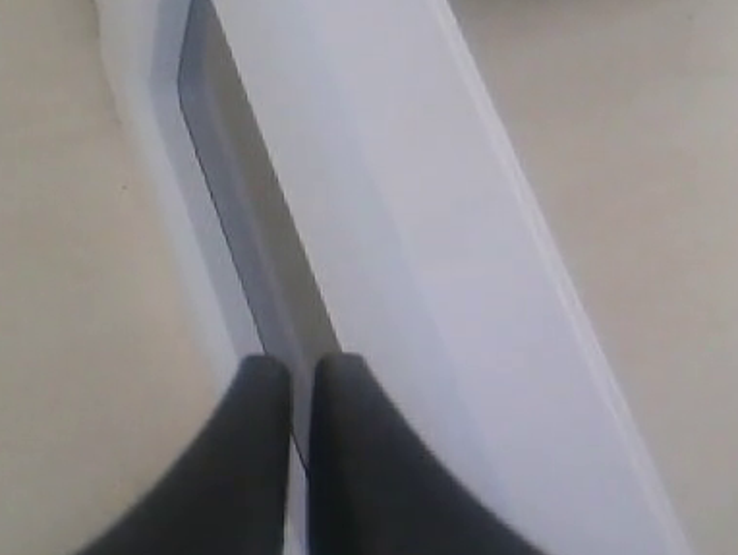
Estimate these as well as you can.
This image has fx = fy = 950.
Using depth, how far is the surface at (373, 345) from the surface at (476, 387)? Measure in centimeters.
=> It's about 2.5 cm.
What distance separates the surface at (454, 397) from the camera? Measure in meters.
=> Somewhere near 0.162 m.
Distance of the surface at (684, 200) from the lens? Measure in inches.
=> Approximately 19.8 in.
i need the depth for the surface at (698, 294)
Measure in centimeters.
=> Its depth is about 48.6 cm.
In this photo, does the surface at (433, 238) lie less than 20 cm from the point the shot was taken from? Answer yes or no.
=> Yes.
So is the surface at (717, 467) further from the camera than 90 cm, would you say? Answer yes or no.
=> No.
